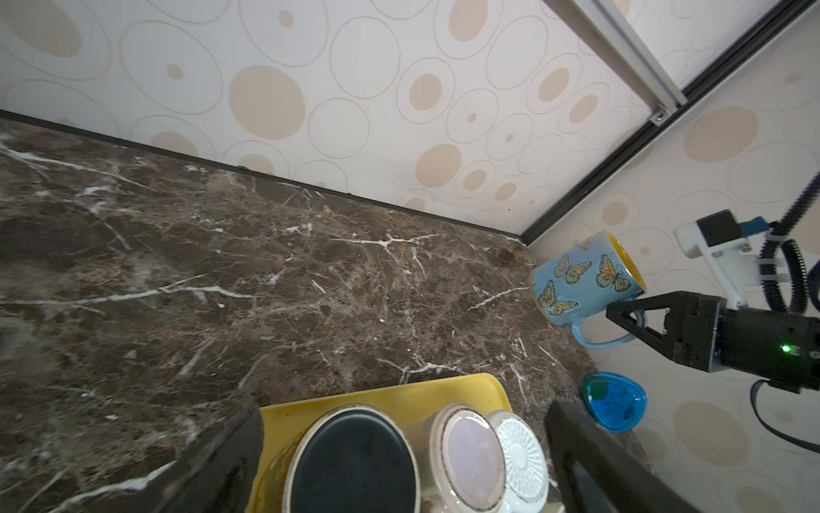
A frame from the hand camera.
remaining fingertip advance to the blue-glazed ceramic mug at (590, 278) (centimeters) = 23.9
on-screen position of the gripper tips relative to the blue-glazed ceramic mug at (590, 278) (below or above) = below
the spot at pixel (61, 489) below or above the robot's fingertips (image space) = below
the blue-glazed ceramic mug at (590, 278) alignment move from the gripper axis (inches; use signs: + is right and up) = 9.0, -3.6
